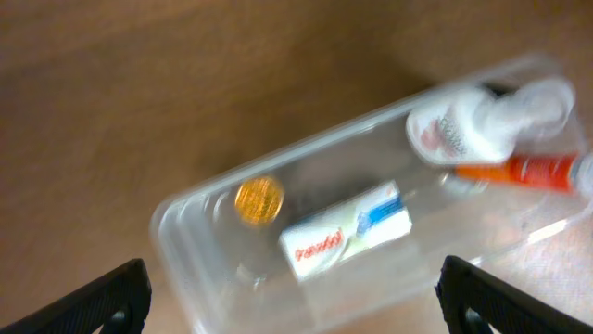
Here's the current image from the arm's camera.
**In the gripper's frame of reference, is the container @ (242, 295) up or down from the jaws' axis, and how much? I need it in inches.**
7.4 inches down

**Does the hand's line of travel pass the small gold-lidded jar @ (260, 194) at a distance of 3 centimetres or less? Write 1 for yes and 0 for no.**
0

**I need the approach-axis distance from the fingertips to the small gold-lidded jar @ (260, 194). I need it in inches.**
6.0 inches

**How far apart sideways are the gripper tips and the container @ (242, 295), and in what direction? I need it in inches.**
2.3 inches left

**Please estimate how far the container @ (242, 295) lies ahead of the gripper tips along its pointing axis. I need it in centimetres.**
15.4 centimetres

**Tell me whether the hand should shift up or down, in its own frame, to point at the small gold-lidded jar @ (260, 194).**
down

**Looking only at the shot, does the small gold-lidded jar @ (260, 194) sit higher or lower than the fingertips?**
higher

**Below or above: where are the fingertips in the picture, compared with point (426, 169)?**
below

